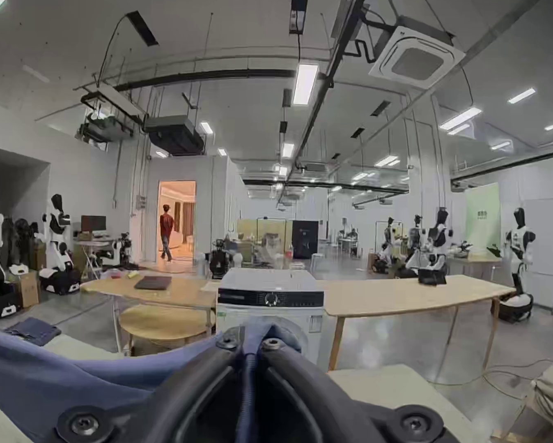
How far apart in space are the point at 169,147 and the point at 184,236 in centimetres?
243.2

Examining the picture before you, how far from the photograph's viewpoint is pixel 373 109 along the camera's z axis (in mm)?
6780

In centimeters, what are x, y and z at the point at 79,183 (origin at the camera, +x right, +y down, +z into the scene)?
(-441.5, -92.5, 395.5)

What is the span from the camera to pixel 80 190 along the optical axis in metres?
3.99

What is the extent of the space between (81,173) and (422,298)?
626.7 cm

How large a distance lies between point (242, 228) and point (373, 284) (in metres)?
5.86

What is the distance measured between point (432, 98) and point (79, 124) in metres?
9.79

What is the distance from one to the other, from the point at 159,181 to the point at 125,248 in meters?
3.20

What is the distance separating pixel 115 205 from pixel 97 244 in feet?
6.41

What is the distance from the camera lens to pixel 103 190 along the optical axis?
15.555ft

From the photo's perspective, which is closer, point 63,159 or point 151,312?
point 151,312

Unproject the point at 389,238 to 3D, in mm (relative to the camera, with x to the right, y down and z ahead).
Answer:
(3042, 443, 5813)

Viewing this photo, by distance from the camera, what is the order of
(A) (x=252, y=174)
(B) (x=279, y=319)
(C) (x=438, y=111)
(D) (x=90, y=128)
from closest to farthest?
(B) (x=279, y=319) → (D) (x=90, y=128) → (C) (x=438, y=111) → (A) (x=252, y=174)

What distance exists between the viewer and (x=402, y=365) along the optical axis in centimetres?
82.6

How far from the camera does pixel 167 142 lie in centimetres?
493.2

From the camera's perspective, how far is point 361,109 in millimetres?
6820

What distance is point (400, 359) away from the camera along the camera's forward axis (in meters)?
1.80

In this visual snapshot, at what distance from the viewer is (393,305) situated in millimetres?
1220

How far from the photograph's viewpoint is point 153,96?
5260mm

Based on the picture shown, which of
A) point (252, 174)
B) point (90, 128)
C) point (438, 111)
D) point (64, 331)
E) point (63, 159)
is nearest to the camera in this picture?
point (64, 331)

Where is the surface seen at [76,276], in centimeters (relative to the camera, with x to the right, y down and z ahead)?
(-303.7, 84.0, 259.9)

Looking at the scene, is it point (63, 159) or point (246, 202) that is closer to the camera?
point (63, 159)

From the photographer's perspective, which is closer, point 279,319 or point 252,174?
point 279,319
